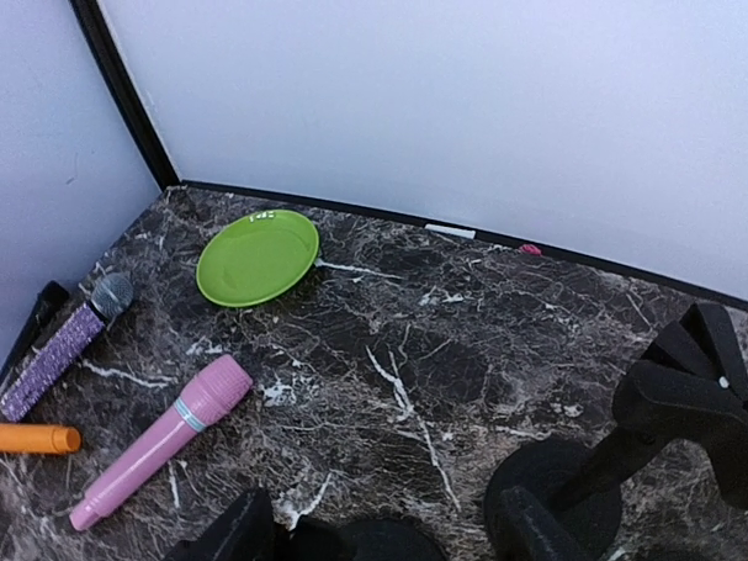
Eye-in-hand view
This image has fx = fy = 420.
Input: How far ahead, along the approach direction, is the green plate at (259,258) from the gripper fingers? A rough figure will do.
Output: Approximately 0.39 m.
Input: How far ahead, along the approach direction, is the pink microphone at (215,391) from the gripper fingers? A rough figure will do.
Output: Approximately 0.21 m.
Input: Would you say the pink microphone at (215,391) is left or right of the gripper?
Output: Left.
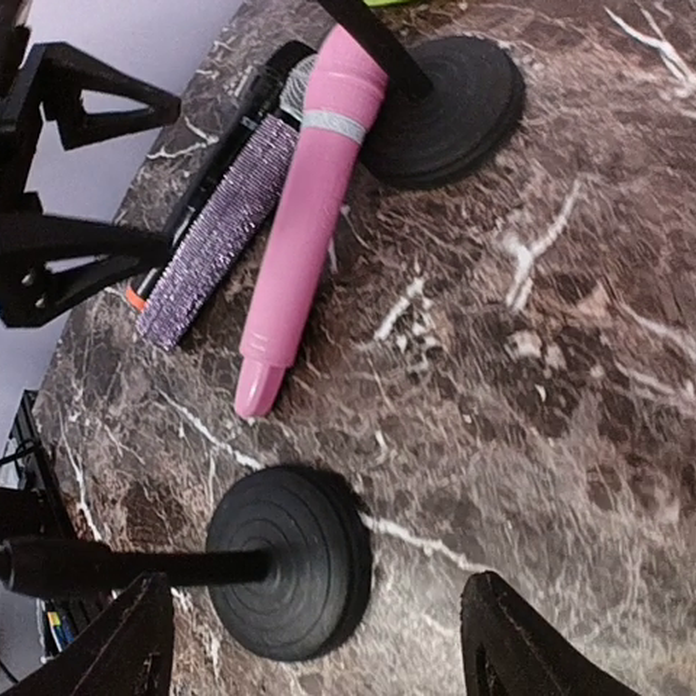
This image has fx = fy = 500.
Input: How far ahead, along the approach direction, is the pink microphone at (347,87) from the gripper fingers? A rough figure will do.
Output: Approximately 0.22 m.
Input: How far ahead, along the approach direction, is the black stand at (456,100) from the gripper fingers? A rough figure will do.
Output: Approximately 0.21 m.
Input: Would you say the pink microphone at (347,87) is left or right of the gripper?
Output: Right.
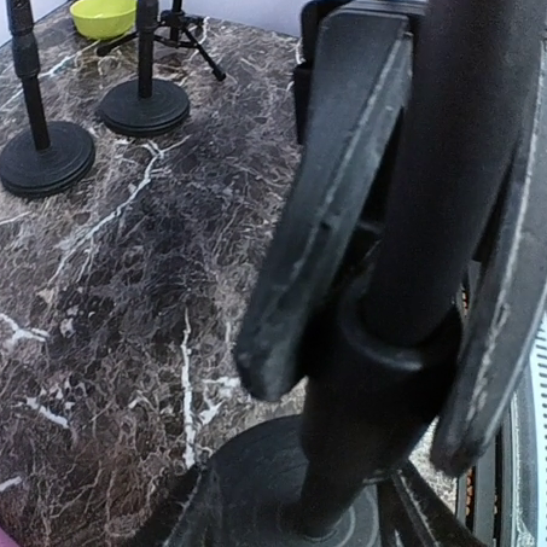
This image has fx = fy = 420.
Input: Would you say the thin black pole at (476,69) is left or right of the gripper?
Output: Right.
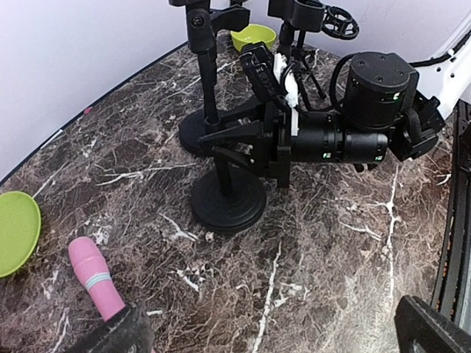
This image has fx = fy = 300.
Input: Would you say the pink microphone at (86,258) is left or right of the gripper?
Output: Left.
